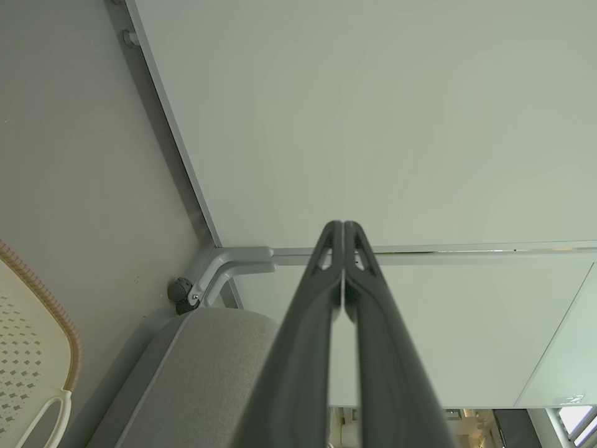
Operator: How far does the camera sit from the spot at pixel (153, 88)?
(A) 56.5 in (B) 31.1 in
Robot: B
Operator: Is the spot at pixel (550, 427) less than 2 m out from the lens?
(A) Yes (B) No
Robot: B
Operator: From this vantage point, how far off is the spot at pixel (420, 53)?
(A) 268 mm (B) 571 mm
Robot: B
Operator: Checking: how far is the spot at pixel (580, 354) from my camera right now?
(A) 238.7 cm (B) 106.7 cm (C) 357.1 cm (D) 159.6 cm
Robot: B
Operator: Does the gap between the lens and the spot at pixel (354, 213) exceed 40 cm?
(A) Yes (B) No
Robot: A
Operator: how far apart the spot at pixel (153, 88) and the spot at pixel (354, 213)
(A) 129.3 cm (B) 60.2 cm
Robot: B
